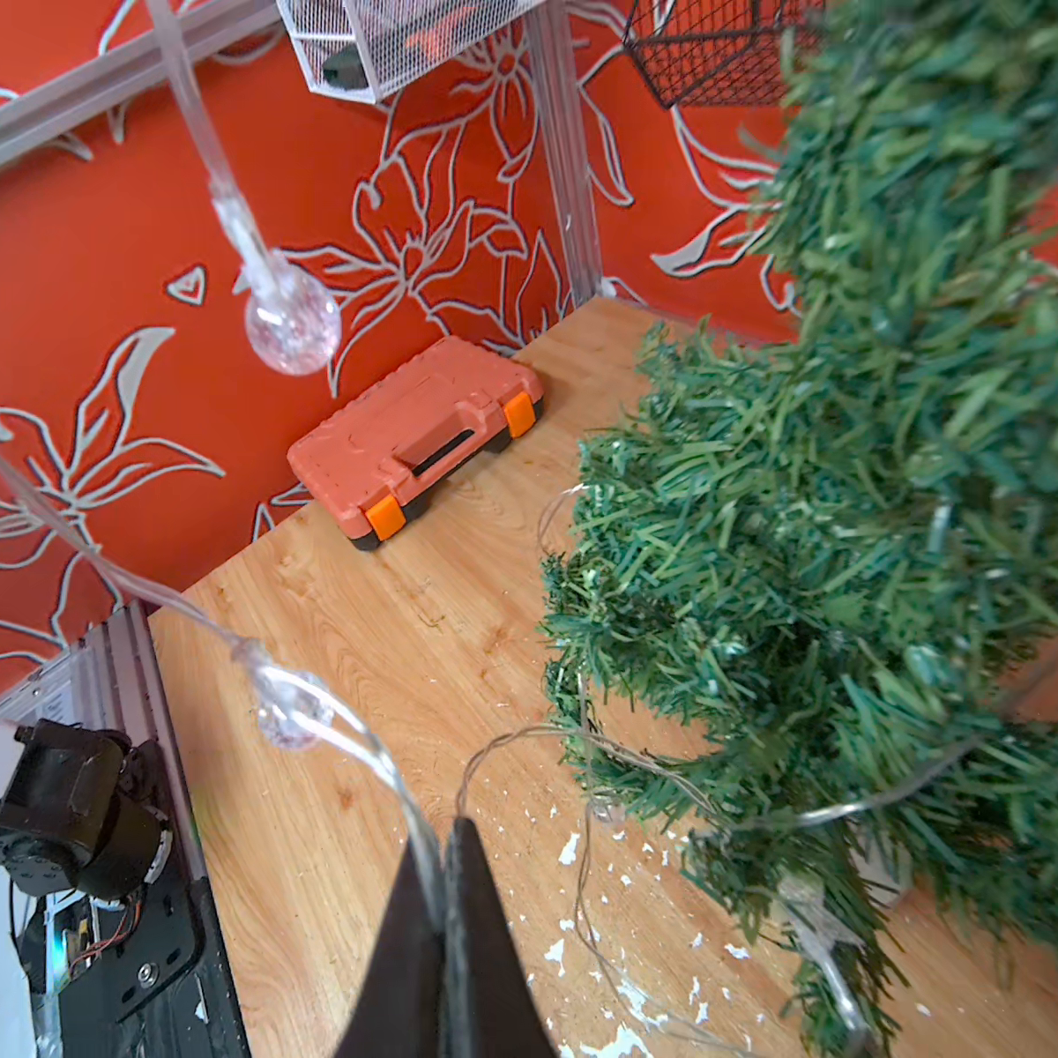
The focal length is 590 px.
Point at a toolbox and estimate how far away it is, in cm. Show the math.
Position in the image: (413, 440)
Opposite edges: (323, 505), (511, 360)
Size in pixels = √((511 − 323)² + (505 − 360)²) = 237 px
Physical size ≈ 26.6 cm
Distance from the camera = focal length × physical size ÷ size in pixels = 590 × 26.6 ÷ 237 = 66.2 cm
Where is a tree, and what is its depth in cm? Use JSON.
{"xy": [897, 551], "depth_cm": 14.5}
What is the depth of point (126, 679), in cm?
63.9
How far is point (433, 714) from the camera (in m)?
0.49
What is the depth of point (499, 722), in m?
0.47
